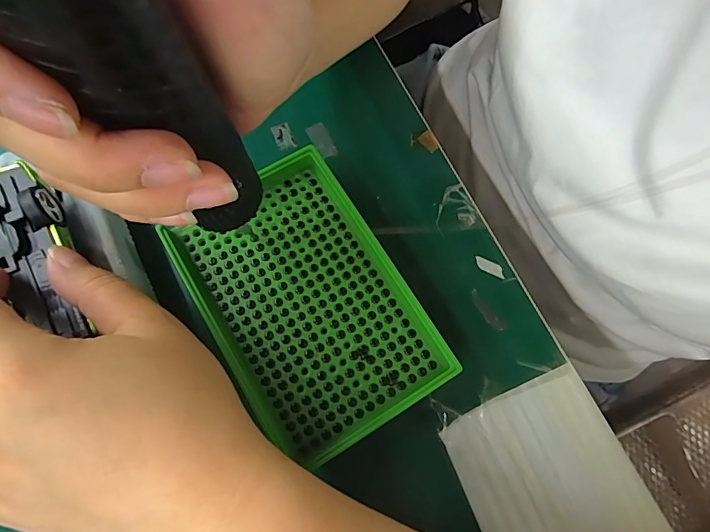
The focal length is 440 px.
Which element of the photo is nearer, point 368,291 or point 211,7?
point 211,7

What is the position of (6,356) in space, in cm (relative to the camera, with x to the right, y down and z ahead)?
(-10.2, 2.6, 12.9)

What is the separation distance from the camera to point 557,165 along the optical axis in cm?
24.9

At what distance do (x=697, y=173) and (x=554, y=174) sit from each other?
0.071 metres

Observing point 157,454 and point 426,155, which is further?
point 426,155

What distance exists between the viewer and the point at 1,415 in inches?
4.92

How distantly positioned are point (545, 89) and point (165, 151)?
213 millimetres

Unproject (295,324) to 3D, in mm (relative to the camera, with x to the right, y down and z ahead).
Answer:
(-29, 29, 219)

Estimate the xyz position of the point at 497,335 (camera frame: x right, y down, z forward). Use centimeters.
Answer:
(7.5, 3.7, 23.3)

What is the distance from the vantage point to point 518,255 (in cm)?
34.3

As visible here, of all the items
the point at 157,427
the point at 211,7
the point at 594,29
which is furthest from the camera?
the point at 594,29

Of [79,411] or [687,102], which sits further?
[687,102]

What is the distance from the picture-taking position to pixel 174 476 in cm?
13.5

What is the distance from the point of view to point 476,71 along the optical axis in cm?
34.5

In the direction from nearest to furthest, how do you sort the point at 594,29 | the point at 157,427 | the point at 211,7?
the point at 211,7, the point at 157,427, the point at 594,29

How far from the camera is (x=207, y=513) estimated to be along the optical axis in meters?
0.133

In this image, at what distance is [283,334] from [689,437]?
1.517 ft

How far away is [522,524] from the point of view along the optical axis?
0.207m

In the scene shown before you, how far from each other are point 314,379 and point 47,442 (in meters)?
0.109

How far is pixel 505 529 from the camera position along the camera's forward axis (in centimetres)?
20.6

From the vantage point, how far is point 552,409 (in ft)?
0.731

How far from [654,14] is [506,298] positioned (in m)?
0.144

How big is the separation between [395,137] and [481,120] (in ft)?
0.340
